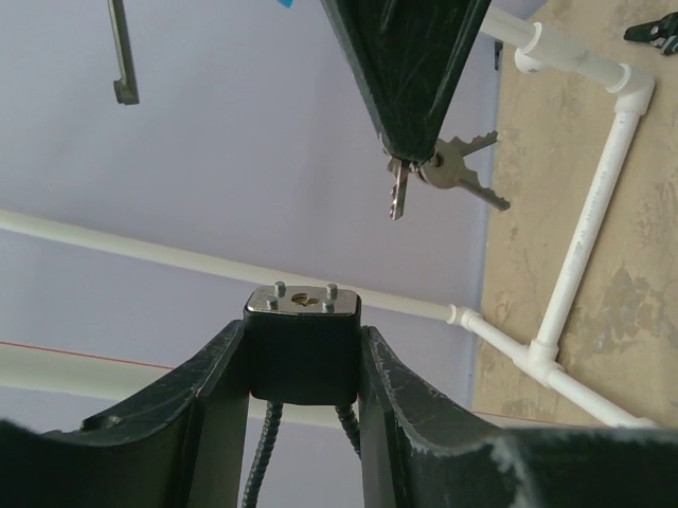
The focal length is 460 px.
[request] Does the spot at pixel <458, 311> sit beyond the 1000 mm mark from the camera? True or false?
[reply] False.
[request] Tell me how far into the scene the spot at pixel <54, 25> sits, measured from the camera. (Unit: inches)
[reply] 25.0 in.
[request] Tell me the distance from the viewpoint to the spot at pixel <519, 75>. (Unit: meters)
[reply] 0.808 m.
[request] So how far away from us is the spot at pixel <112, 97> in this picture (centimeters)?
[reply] 65.0 cm.
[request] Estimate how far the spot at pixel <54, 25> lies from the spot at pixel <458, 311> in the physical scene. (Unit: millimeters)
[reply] 749 mm.
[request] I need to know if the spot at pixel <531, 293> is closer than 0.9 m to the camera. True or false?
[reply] True.
